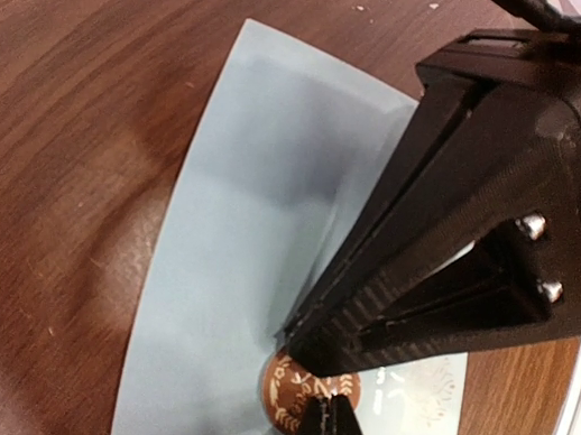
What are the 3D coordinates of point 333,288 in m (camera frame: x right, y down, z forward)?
(0.010, 0.016, 0.083)

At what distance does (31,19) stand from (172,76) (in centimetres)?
5.7

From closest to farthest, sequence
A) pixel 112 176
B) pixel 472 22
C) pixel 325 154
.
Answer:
pixel 112 176 < pixel 325 154 < pixel 472 22

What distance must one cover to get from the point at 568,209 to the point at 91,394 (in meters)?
0.111

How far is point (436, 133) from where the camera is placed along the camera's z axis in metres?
0.075

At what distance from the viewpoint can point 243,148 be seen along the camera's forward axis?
11.1cm

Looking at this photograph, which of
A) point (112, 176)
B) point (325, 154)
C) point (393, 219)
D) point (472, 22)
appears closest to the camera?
point (393, 219)

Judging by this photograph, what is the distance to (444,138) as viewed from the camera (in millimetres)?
74

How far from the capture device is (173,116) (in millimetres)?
106

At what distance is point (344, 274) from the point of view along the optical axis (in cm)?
8.2

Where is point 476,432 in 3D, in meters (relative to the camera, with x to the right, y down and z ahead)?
(0.068, 0.082, 0.114)

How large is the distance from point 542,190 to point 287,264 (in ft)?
0.230

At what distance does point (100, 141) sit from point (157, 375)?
0.209ft

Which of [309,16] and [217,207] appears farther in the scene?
[309,16]

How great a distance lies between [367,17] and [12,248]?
0.163 meters

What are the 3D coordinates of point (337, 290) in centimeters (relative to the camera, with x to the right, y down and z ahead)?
(1.0, 1.6, 8.1)

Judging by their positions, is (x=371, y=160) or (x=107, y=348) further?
(x=371, y=160)

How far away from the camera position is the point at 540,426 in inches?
5.02

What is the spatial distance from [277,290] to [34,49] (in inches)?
4.24

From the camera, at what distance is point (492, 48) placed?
0.079 metres

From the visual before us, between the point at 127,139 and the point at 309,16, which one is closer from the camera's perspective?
the point at 127,139

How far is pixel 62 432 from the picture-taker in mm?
72

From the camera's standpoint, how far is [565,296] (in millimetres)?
67
